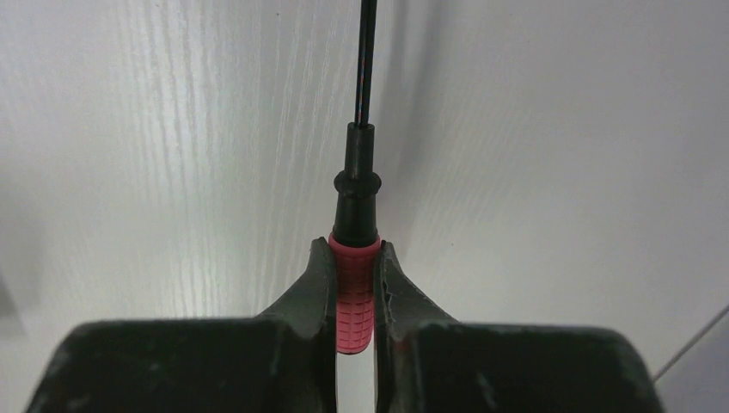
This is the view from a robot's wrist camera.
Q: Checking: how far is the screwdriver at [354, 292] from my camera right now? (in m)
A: It's 0.09m away.
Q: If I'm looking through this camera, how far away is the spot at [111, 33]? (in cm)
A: About 12cm.
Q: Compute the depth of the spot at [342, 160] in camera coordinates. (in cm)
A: It's 15cm away.
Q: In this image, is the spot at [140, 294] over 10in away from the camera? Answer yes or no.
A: No.
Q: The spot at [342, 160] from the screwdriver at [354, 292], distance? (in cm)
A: approx 7cm
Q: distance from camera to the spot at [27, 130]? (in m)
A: 0.14m, roughly.
